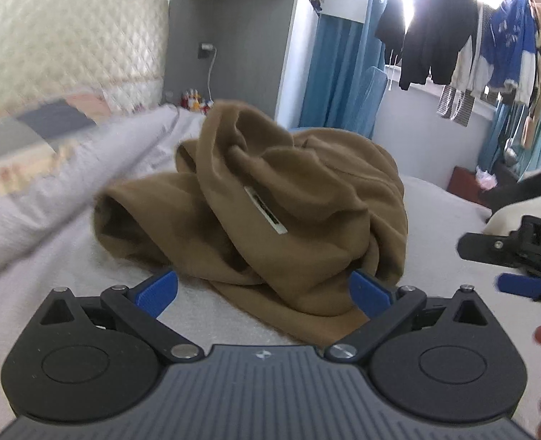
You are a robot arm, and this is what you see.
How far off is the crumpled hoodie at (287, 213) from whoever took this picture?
29.3 cm.
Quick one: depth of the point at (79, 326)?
It's about 6.1 cm away.
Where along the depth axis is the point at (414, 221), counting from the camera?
Somewhere near 50.1 cm.
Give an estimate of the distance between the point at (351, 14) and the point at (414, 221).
Estimated: 186.7 cm.
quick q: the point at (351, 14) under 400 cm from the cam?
yep
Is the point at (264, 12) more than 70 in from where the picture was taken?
nope
